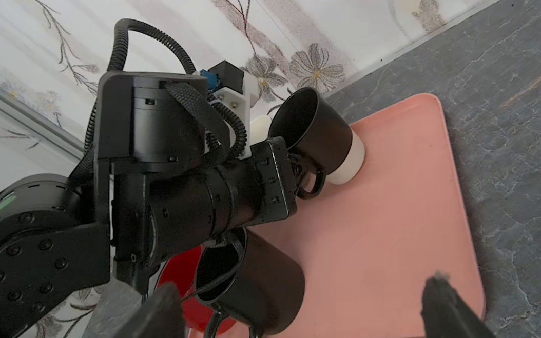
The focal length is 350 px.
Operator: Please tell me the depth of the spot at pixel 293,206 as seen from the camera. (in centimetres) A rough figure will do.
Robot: The camera is 31 centimetres from the spot at pixel 293,206.
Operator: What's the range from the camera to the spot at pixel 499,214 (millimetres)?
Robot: Its depth is about 305 millimetres.
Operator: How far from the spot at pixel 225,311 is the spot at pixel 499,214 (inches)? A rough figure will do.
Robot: Roughly 11 inches in a straight line.
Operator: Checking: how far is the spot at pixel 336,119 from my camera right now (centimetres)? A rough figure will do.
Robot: 41 centimetres, roughly.
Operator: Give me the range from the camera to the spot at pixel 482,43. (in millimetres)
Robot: The depth is 411 millimetres.
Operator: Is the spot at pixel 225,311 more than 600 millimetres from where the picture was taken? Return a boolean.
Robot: False
